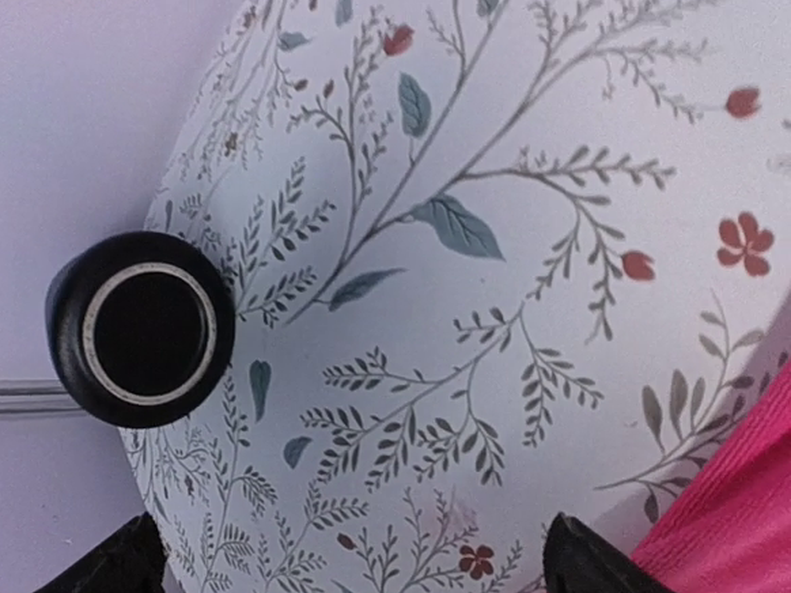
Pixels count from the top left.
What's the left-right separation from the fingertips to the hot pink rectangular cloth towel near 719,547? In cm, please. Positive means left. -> -7.6
